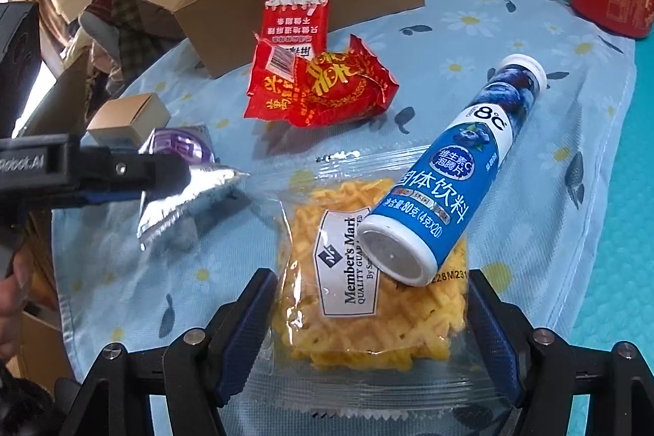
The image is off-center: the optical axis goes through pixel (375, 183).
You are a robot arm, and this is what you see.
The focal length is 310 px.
<question>Give three numbers, x, y, z, in centimetres: the position of the yellow crisp packet relative to the camera, with axes x right, y down, z forward.</question>
<answer>-0.1, 3.9, 8.8</answer>
<question>In centimetres, what is the displacement from the camera's optical center to the blue-and-white tube? Use the axes x right, y down, z forward.</question>
<answer>1.1, 1.3, 8.8</answer>
